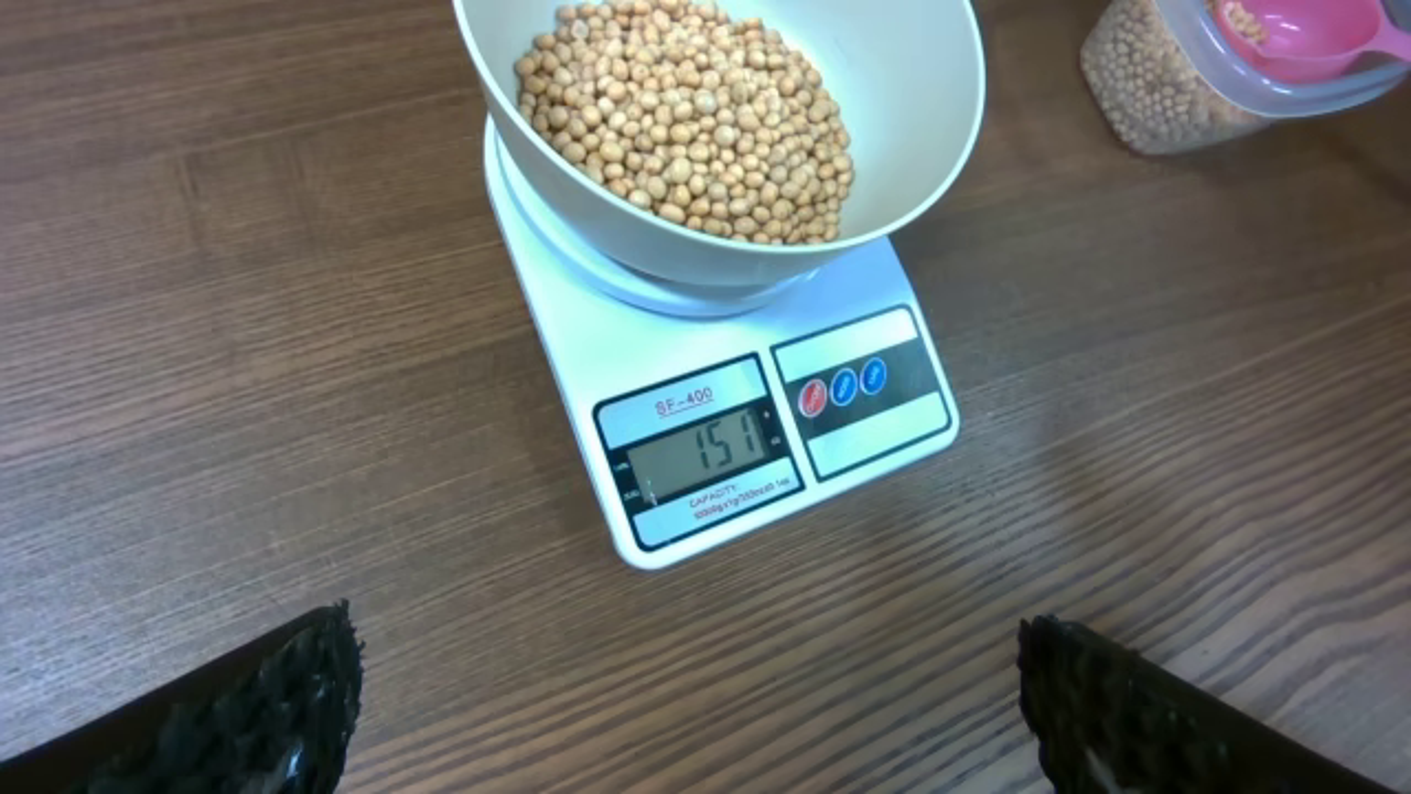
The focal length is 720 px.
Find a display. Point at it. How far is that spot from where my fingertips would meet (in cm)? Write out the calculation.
Where the fingertips would meet: at (699, 652), depth ≈ 9.5 cm
Display: at (708, 451), depth ≈ 26.2 cm
Ahead = object depth - fingertip depth = 26.2 - 9.5 = 16.7 cm
Right of the fingertips ≈ 0.2 cm
Down from the fingertips ≈ -1.5 cm
Total distance = √(ahead² + right² + down²) = √(16.7² + 0.2² + (-1.5)²) = 16.8 cm
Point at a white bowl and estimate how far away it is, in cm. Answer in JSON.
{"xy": [894, 54], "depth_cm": 26.4}
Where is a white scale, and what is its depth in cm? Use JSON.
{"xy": [757, 395], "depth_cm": 27.1}
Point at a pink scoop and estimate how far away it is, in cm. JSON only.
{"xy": [1339, 34], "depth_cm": 35.5}
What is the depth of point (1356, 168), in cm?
43.8
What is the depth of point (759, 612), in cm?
27.0
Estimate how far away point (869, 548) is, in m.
0.29
